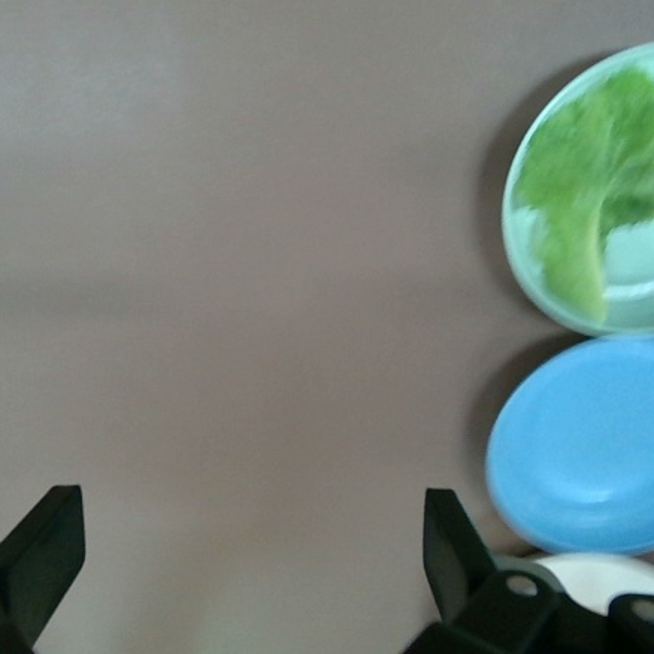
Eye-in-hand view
- claw tip to the lettuce distance: 35.9 cm
- claw tip to the blue plate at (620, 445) distance: 42.0 cm
